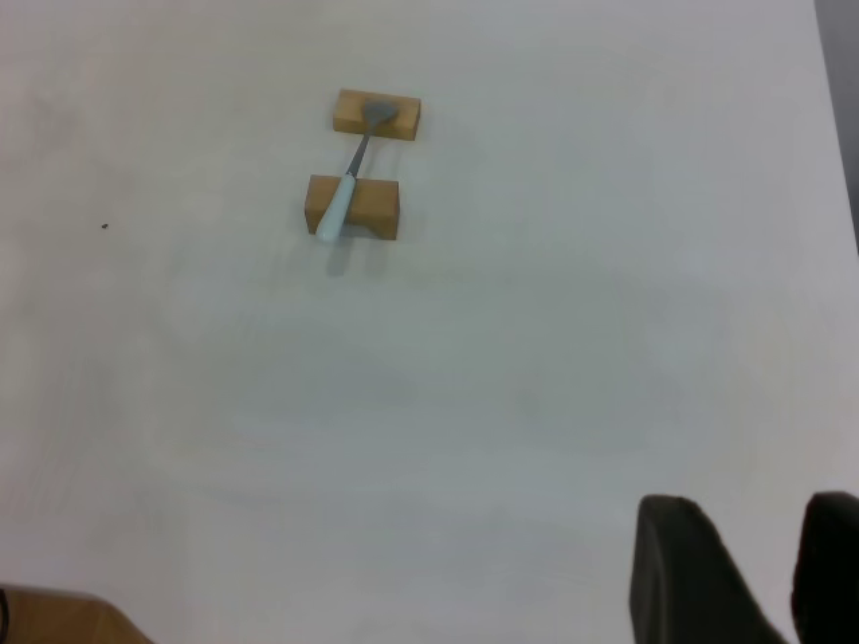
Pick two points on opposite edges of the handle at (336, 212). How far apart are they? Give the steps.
Real span ≈ 4.6 cm
Endpoints: (323, 241), (354, 178)
Span in the image = sqrt((354 - 323)^2 + (241 - 178)^2) = 70 px
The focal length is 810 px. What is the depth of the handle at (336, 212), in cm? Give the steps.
Distance from the camera = focal length * real span / span in the image = 810 * 4.6 / 70 = 53.2 cm
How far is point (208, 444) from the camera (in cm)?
47.6
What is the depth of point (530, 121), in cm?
59.9
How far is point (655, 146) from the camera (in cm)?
59.2
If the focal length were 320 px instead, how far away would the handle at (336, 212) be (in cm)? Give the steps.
Distance from the camera = focal length * real span / span in the image = 320 * 4.6 / 70 = 21.0 cm
